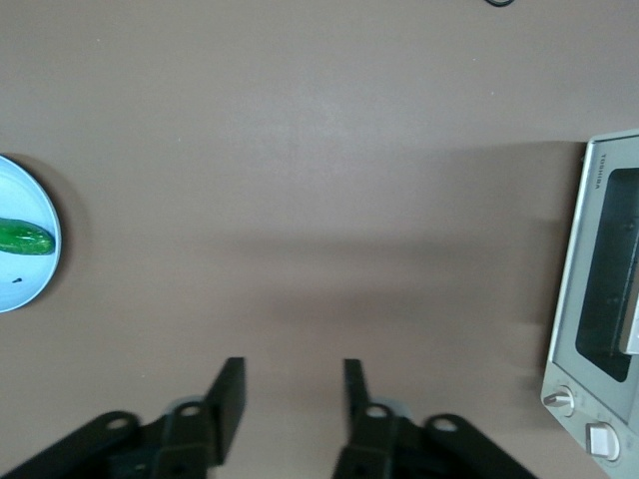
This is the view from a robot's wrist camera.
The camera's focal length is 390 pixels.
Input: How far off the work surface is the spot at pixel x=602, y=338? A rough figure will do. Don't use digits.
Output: nine centimetres
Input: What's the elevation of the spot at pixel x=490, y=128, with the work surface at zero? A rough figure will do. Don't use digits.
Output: zero centimetres
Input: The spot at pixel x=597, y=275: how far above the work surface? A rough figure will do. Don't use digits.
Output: seven centimetres
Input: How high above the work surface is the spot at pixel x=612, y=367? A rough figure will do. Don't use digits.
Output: thirteen centimetres
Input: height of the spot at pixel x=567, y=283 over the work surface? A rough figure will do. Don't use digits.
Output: three centimetres
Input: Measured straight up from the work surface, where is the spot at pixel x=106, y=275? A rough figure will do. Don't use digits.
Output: zero centimetres
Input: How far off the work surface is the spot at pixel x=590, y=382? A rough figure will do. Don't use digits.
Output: eleven centimetres
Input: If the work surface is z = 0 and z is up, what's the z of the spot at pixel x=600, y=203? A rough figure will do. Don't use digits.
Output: seven centimetres
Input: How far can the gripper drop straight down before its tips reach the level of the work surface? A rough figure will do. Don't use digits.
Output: thirty-eight centimetres
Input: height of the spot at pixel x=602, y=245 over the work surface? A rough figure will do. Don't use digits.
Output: seven centimetres
